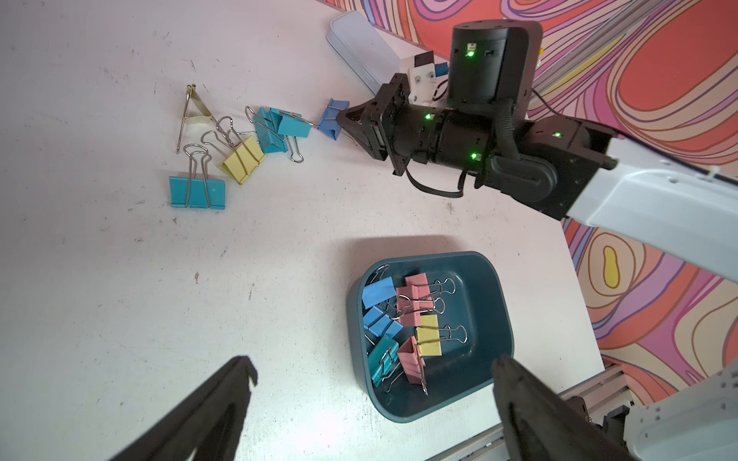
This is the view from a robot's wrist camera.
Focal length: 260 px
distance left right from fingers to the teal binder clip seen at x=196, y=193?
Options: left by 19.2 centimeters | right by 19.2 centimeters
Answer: left by 19.2 centimeters
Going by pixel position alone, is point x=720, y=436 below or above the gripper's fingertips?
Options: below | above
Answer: below
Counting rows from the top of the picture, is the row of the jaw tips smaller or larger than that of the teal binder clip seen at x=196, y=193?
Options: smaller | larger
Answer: larger
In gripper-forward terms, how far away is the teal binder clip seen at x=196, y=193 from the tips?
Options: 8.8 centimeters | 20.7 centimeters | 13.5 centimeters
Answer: 20.7 centimeters
